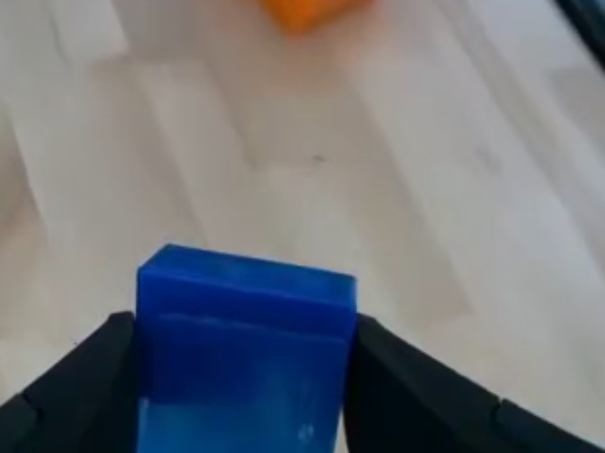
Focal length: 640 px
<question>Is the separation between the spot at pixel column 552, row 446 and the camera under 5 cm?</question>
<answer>no</answer>
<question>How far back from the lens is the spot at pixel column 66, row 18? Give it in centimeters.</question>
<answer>about 43 cm</answer>
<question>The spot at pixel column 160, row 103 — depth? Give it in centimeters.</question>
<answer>about 43 cm</answer>
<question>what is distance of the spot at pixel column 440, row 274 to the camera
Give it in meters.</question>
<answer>about 0.42 m</answer>
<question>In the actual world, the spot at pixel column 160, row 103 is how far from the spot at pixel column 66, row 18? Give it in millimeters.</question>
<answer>about 98 mm</answer>
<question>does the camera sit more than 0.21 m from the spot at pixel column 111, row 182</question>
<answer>yes</answer>
